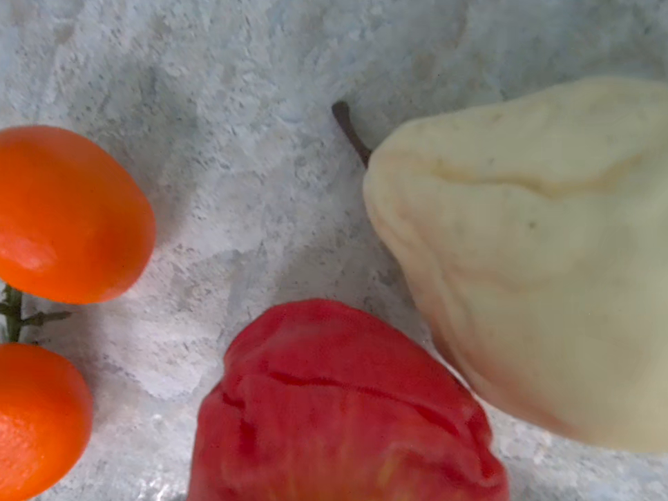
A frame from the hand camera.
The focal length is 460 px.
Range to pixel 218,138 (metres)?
0.139 metres, roughly.
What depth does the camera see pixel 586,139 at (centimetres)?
About 7.9 centimetres.
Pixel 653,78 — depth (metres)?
Roughly 0.135 metres.
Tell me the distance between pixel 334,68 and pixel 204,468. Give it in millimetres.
roughly 105 millimetres
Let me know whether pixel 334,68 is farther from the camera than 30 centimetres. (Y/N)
N.
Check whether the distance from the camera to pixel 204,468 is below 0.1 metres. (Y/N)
Y.
